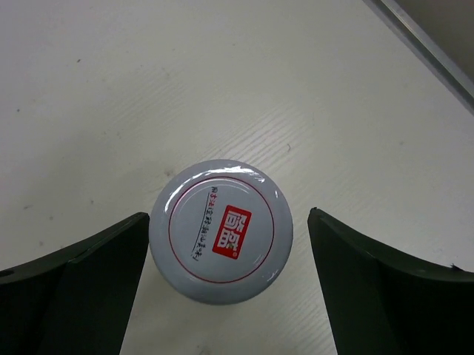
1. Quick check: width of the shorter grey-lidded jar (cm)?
5.9
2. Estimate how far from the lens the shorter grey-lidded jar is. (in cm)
12.2
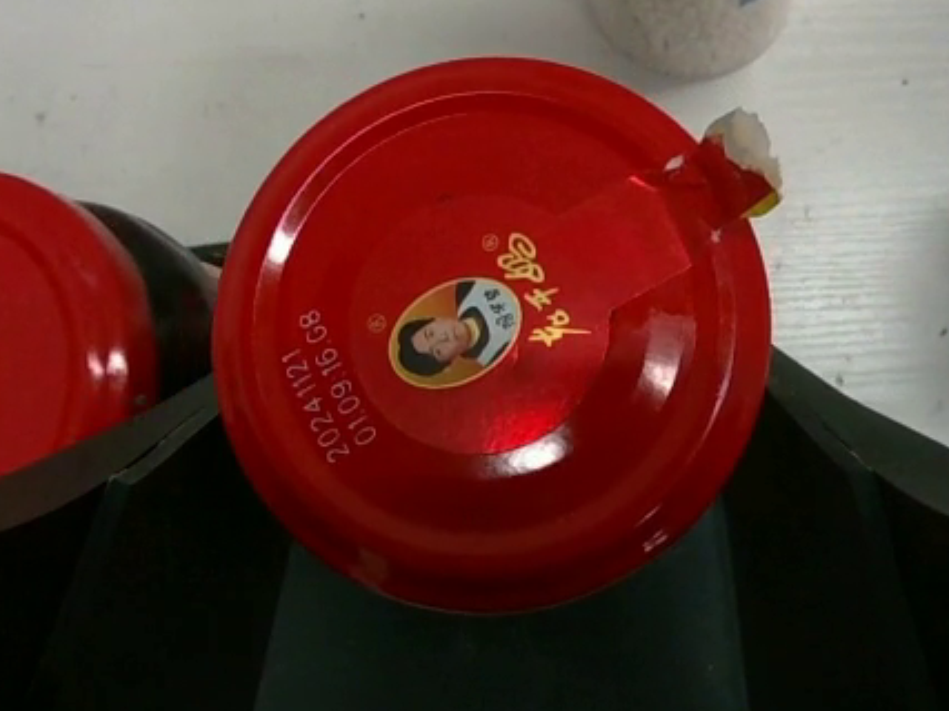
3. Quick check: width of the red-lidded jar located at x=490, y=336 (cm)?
6.0
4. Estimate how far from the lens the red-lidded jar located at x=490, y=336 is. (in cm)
9.8
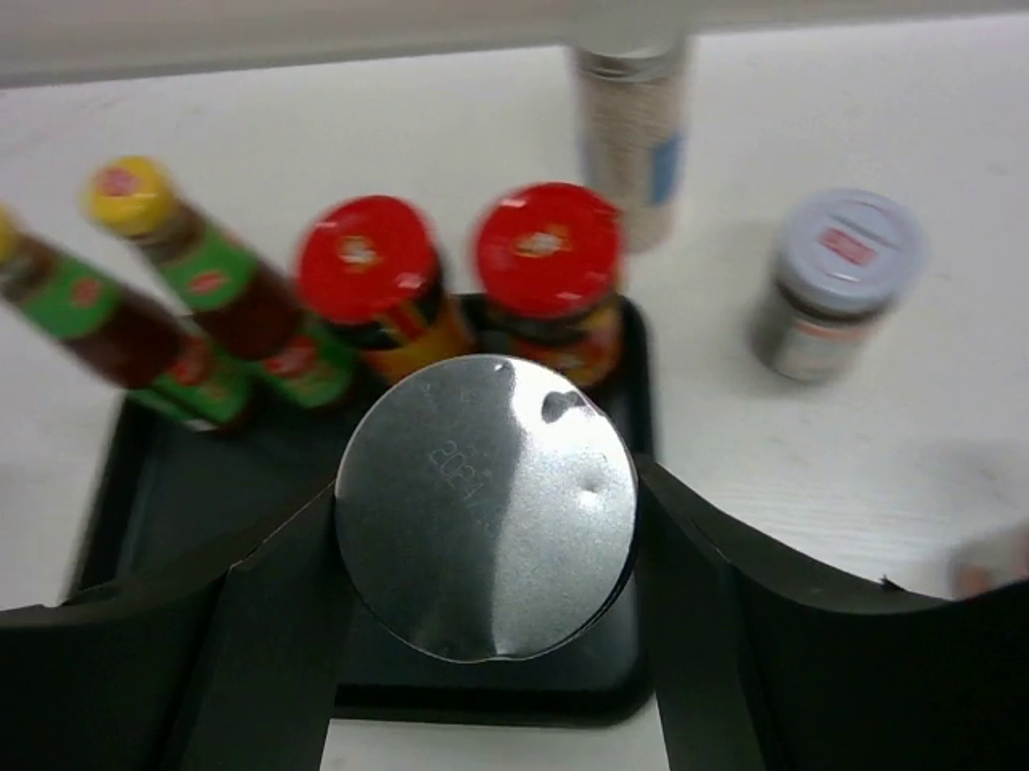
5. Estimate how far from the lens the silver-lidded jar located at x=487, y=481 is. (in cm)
11.4
